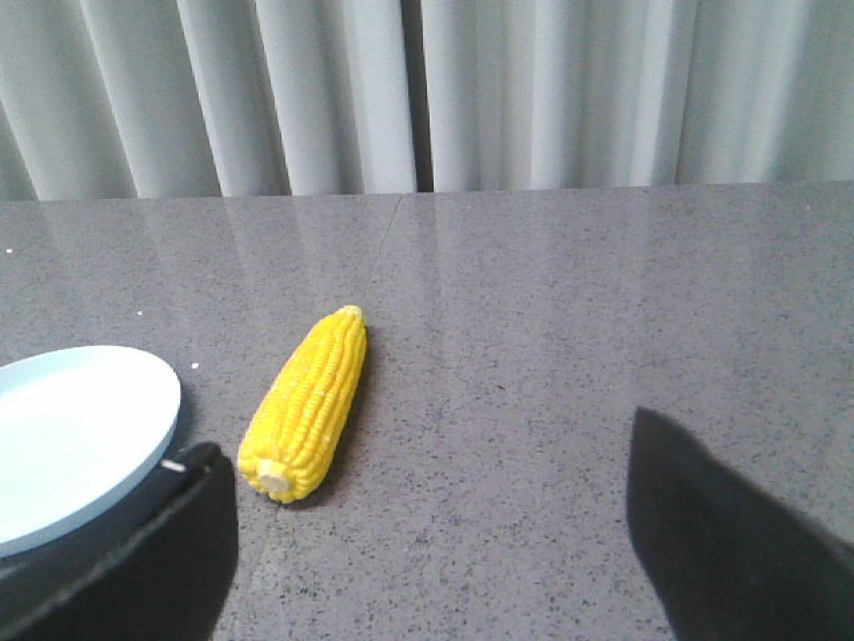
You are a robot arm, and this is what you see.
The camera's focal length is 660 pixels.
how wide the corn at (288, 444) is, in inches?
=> 1.9 in
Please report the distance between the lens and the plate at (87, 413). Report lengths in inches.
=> 17.9 in
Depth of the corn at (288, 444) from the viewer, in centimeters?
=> 35.8 cm
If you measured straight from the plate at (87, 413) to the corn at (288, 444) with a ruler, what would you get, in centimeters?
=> 18.4 cm
